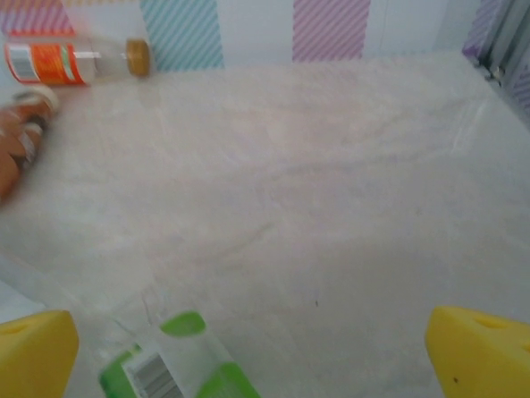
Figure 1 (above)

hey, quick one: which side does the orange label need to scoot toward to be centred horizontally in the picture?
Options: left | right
right
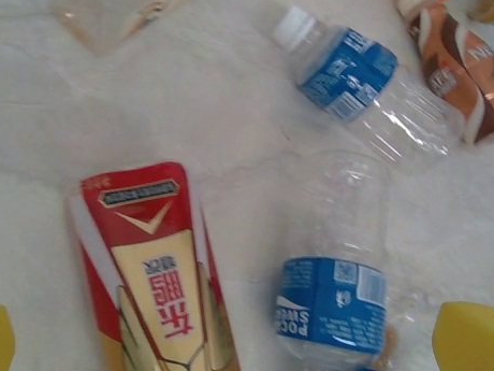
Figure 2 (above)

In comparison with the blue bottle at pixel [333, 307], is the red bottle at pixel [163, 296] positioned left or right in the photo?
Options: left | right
left
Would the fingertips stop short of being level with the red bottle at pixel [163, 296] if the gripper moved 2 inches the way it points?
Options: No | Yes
Yes
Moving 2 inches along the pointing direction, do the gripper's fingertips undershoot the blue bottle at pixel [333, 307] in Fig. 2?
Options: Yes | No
Yes
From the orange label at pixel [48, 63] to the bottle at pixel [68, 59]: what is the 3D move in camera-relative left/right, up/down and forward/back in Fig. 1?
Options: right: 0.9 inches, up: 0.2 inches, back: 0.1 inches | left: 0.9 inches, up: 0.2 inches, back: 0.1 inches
right: 0.9 inches, up: 0.2 inches, back: 0.1 inches
